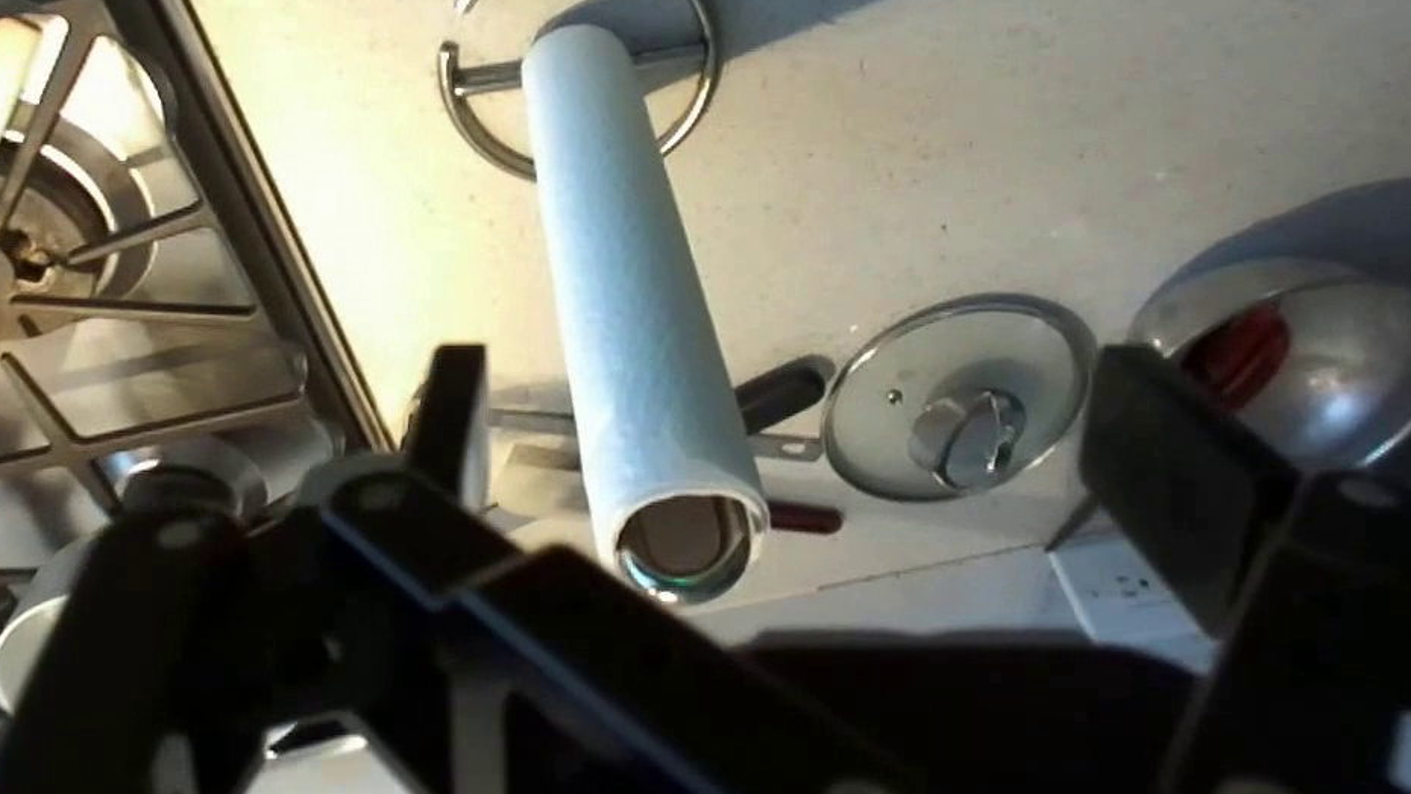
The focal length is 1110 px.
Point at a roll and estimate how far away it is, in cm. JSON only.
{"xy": [675, 500], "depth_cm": 31.8}
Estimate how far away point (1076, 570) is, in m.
0.793
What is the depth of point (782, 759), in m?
0.072
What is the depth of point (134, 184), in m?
0.561
